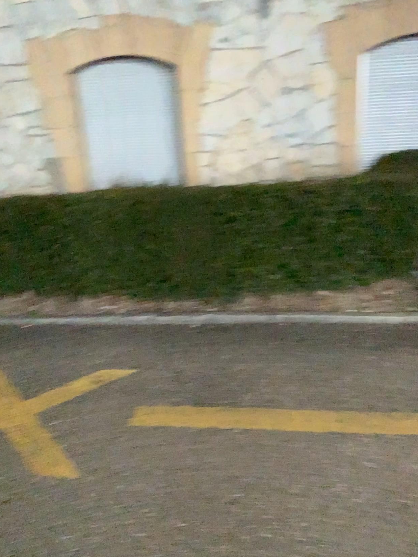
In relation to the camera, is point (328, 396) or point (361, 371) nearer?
point (328, 396)

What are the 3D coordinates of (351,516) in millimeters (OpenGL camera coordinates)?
(487, -813, -1877)

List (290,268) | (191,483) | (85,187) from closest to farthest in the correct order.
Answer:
(191,483) → (290,268) → (85,187)

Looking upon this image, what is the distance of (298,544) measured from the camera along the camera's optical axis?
1.79m

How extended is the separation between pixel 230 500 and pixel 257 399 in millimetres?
627

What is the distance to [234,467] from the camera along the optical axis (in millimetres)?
2136

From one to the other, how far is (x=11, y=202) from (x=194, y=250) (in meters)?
1.23

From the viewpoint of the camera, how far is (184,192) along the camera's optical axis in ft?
10.6

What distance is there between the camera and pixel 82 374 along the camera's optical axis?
289 cm

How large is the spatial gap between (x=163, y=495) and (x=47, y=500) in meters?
0.45

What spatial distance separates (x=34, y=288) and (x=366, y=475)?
8.09 ft

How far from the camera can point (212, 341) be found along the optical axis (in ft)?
10.2

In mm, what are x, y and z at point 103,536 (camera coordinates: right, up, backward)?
(-367, -893, -1882)

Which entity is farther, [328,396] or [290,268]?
[290,268]

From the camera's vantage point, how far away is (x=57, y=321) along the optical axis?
3.52 metres

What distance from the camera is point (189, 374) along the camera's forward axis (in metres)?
2.80

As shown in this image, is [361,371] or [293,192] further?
[293,192]

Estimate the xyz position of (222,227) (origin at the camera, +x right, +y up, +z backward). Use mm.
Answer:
(81, 310, -3258)

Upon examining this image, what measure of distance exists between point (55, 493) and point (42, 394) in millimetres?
727

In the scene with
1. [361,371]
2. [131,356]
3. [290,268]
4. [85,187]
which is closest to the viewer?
[361,371]

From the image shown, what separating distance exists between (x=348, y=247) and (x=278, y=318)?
60cm

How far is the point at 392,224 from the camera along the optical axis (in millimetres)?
3067

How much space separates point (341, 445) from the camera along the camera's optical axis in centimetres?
221
